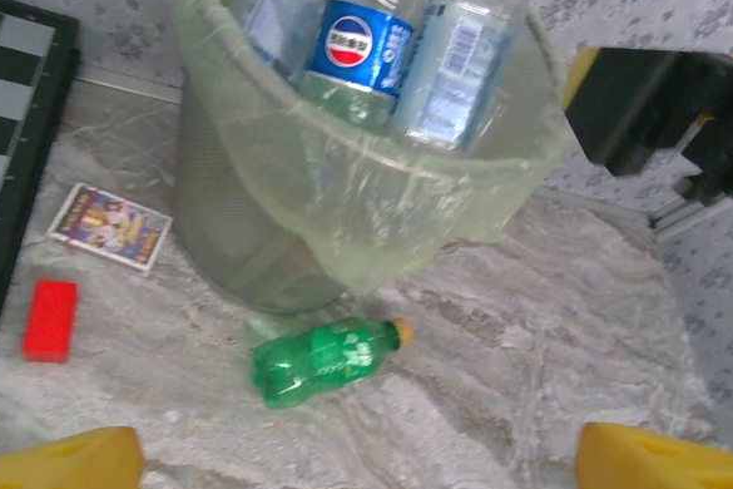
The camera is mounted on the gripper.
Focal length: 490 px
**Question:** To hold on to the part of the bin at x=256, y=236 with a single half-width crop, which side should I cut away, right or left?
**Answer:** Right.

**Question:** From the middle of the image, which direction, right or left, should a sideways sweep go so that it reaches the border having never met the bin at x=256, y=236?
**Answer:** Right.

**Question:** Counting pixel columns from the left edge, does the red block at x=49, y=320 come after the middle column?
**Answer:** No.

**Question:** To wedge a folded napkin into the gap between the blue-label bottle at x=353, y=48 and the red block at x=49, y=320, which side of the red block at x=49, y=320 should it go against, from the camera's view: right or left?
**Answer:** Right.

